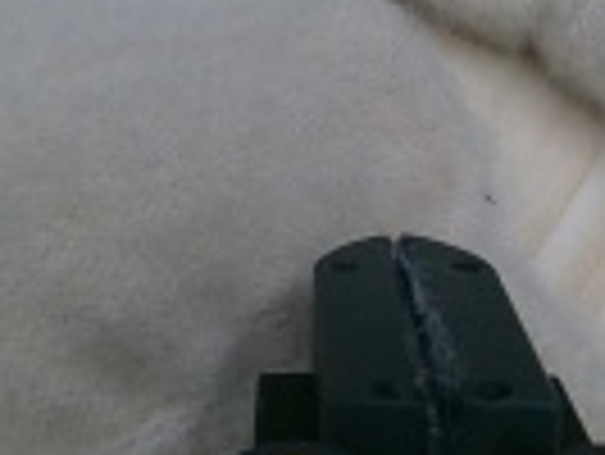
[INFO] the point at x=566, y=238 camera range: 0.133 m
[INFO] the point at x=238, y=316 z-depth: 0.097 m
[INFO] the point at x=229, y=11 camera distance: 0.132 m
[INFO] less depth (the point at x=288, y=193 vs the point at x=393, y=411): the point at x=393, y=411
